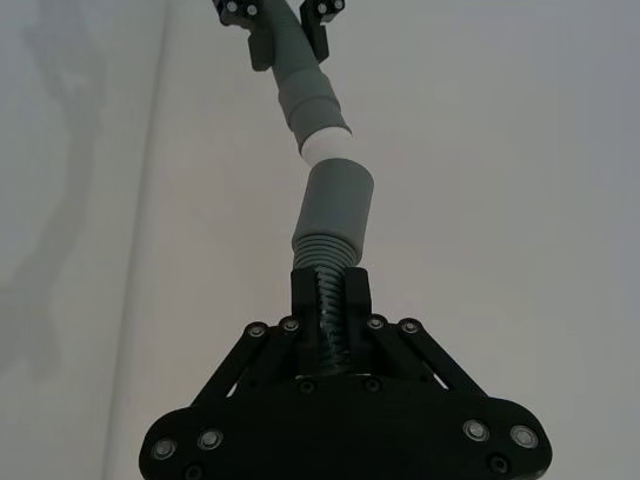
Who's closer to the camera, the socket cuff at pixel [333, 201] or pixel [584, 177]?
the socket cuff at pixel [333, 201]

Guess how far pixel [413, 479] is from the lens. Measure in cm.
10.4 centimeters

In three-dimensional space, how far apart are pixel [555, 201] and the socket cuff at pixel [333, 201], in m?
0.366 meters

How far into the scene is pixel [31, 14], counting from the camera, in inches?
13.2 inches

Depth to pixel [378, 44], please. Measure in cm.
55.1 centimeters

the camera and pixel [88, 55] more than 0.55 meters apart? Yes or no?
no

